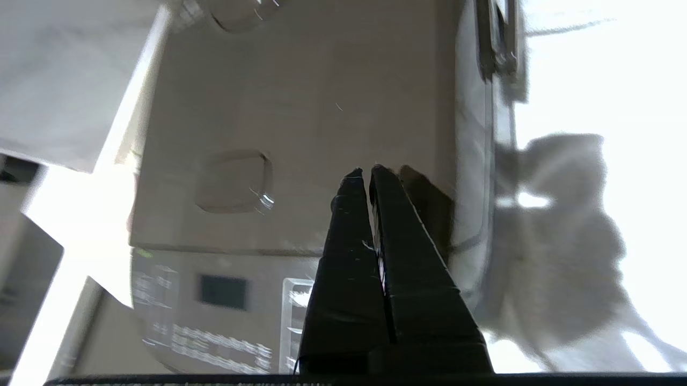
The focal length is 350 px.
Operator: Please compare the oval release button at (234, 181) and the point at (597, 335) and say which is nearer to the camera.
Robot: That would be the oval release button at (234, 181).
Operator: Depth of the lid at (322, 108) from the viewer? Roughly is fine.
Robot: It's 17 cm away.
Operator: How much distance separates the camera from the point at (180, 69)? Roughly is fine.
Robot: I'd say 24 cm.
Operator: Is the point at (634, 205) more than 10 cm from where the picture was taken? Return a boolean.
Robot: True
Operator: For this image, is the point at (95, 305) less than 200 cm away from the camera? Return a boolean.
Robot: True
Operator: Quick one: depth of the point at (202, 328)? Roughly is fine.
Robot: Close to 19 cm.
